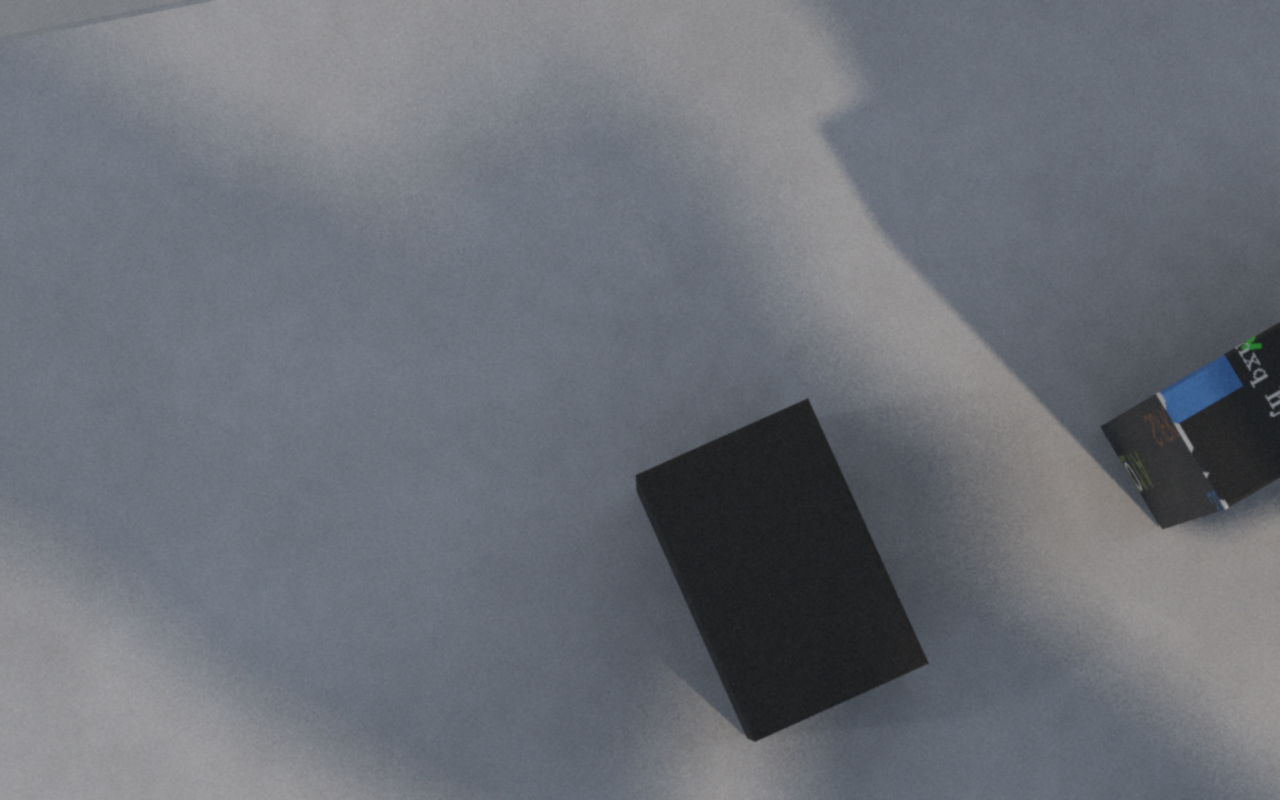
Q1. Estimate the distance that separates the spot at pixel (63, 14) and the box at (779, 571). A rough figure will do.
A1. Just about 32 in.

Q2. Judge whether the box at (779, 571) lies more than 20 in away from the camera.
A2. Yes.

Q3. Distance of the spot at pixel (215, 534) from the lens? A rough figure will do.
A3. I'd estimate 26 in.

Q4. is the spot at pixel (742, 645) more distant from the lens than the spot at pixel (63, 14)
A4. No.

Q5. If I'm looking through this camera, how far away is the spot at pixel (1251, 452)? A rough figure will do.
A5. It's roughly 23 in from the lens.

